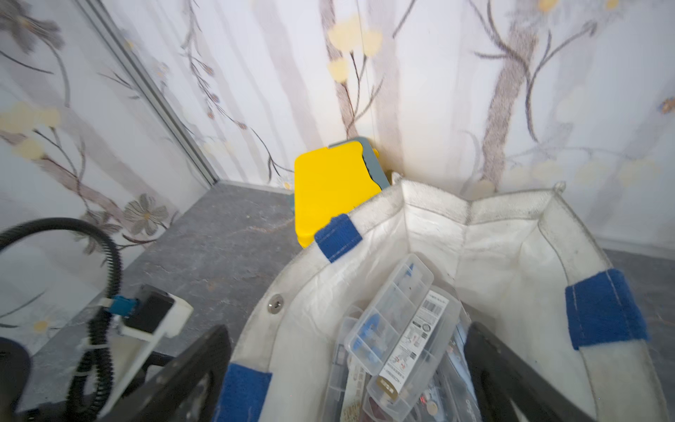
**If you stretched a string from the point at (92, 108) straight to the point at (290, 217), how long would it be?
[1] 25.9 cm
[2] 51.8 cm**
2

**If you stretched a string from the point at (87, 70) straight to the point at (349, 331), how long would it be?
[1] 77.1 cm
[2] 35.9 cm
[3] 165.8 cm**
1

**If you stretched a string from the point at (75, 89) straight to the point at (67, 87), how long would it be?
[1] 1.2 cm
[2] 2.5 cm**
1

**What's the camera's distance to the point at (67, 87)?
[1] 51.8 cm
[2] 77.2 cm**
1

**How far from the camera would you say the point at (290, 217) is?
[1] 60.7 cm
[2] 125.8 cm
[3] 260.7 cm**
1

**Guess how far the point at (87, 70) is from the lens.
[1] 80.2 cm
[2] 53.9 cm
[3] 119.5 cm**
2

